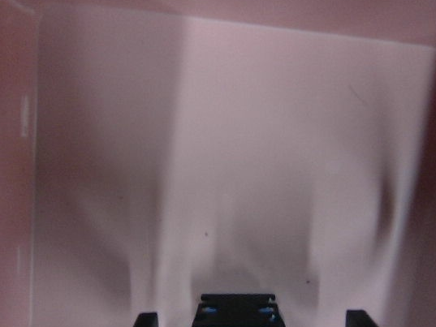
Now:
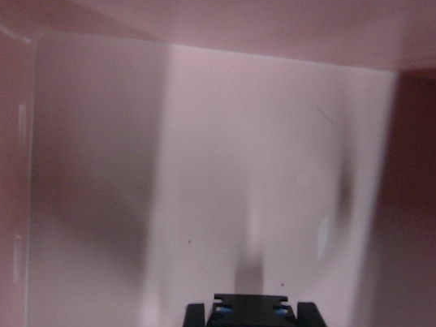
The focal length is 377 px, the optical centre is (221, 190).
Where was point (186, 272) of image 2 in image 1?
[203, 268]
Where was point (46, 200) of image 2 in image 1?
[50, 194]
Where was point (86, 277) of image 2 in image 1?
[95, 275]
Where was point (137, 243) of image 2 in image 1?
[149, 238]
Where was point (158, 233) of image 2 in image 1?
[171, 226]
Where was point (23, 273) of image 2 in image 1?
[28, 273]
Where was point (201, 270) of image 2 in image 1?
[219, 266]
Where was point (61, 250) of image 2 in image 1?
[67, 247]
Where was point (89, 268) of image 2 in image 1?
[99, 266]
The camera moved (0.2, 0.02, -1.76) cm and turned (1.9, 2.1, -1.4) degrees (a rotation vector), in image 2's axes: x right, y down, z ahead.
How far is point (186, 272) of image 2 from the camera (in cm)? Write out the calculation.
Same point in image 1: (203, 268)
Lens distortion: small
Without the rotation = (203, 268) rotated by (-1.9, -2.1, 1.4) degrees = (187, 281)
Parallax in y = 281 - 272 = 9 px, too small to triangulate
Depth ≈ 19.4 cm
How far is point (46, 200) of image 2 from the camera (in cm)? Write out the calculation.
Same point in image 1: (50, 194)
Lens distortion: small
Without the rotation = (50, 194) rotated by (-1.9, -2.1, 1.4) degrees = (33, 202)
Parallax in x = 33 - 46 = -13 px
Pixels from centre = 33 - 221 = -188 px
Depth = (focal length * move right - pixels from centre * move ahead) / parallax = (377 * 0.2 - (-188) * (-1.76)) / (-13) = (75.4 - 330.88) / (-13) = -255.48 / (-13) = 19.7 cm
